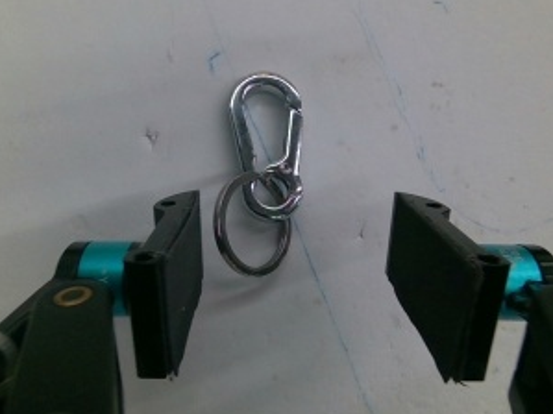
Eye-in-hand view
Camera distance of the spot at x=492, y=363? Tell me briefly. Around 13.8 cm.
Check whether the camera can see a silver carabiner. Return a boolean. true
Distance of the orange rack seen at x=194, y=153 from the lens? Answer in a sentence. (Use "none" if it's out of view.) none
